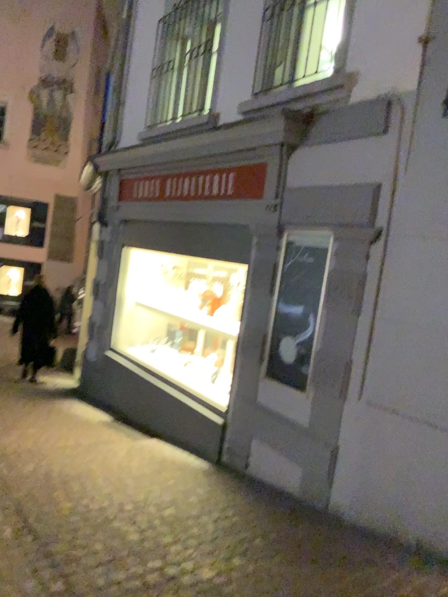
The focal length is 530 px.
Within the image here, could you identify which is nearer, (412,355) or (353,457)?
(412,355)

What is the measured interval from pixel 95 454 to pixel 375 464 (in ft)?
7.72

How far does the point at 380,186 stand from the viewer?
10.4 ft

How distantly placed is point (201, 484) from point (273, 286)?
1529 mm

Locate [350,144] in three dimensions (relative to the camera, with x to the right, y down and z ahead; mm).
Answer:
(815, -989, 3393)

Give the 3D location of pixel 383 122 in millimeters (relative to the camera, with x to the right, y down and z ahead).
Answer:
(963, -1067, 3198)

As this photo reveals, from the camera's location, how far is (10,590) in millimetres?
2378

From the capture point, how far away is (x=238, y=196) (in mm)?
4354

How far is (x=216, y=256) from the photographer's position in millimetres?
4668

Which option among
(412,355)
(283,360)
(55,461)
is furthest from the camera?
(55,461)

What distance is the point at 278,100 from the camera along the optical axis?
12.7ft

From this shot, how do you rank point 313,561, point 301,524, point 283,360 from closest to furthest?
point 313,561
point 301,524
point 283,360

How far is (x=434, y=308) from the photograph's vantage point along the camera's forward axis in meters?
2.87

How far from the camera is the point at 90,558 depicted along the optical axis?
265 cm

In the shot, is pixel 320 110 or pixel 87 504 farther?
pixel 320 110

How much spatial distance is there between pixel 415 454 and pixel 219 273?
2.25 meters

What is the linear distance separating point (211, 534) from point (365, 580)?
0.87m

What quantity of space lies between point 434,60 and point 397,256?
1.10 meters

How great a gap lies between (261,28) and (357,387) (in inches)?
118

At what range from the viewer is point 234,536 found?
2.94 m

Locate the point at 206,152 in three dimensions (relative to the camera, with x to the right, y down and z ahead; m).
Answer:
(-0.15, -1.29, 4.64)

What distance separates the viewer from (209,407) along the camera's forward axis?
4834 mm

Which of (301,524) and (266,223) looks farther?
(266,223)
